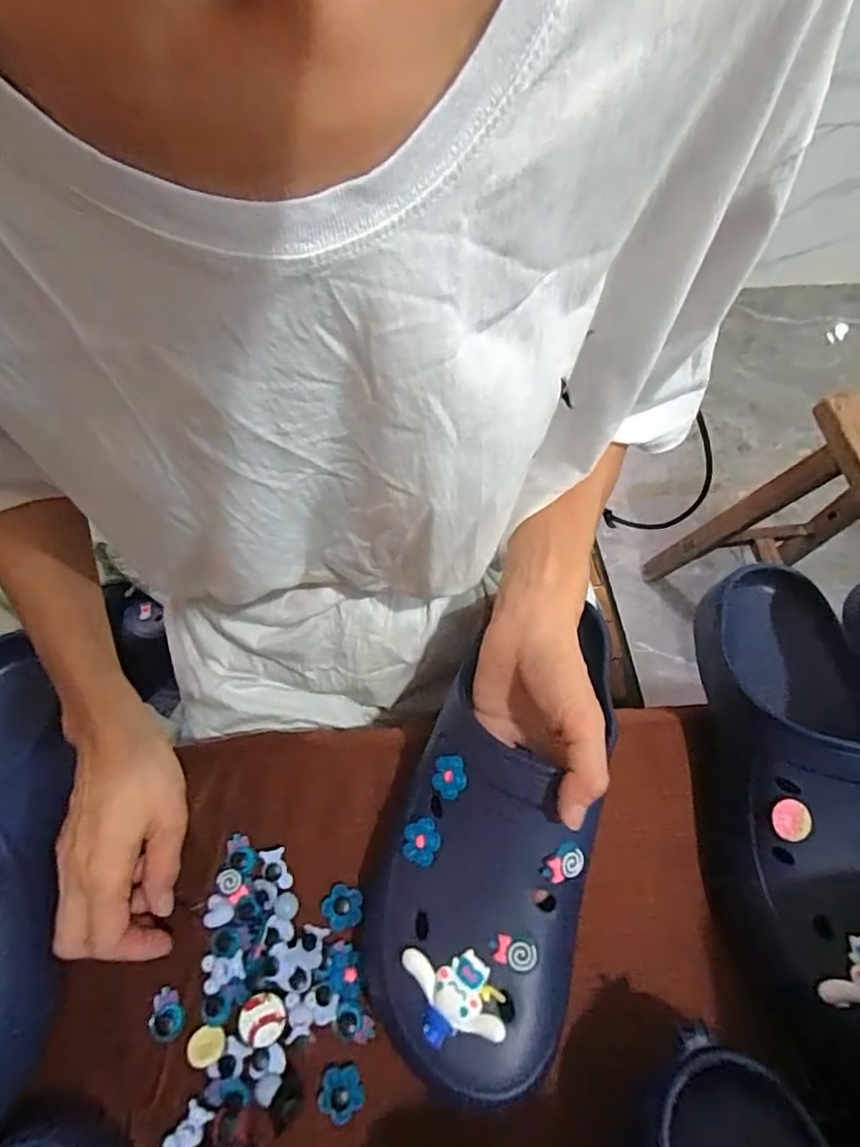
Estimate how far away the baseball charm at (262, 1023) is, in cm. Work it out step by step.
Edge pixels: (263, 991), (263, 1048)
Actual size ~ 3.3 cm
Size in pixels = 1048 - 991 = 57 px
Focal length ~ 600 px
Distance from the camera = focal length * actual size / size in pixels = 600 * 3.3 / 57 = 34.7 cm
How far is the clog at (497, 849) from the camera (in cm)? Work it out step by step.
Edge pixels: (475, 653), (406, 1061)
Actual size ~ 23.6 cm
Size in pixels = sqrt((475 - 406)**2 + (1061 - 653)**2) = 414 px
Distance from the camera = focal length * actual size / size in pixels = 600 * 23.6 / 414 = 34.2 cm
